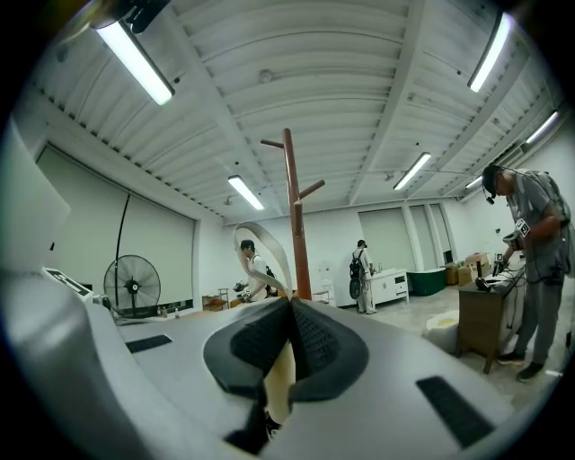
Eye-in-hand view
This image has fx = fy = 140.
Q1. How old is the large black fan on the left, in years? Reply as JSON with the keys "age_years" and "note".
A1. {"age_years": null, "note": "The fan's age can't be told from the photo."}

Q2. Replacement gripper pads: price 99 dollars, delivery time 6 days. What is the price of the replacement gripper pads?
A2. 99 dollars

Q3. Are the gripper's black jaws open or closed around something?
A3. Closed around something

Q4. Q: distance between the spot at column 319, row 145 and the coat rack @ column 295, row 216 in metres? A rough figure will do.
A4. They're about 2.4 m apart.

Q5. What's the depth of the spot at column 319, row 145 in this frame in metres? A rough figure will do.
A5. 2.2 m, roughly.

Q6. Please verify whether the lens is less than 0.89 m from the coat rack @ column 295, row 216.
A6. yep

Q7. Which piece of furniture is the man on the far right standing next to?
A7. A brown desk

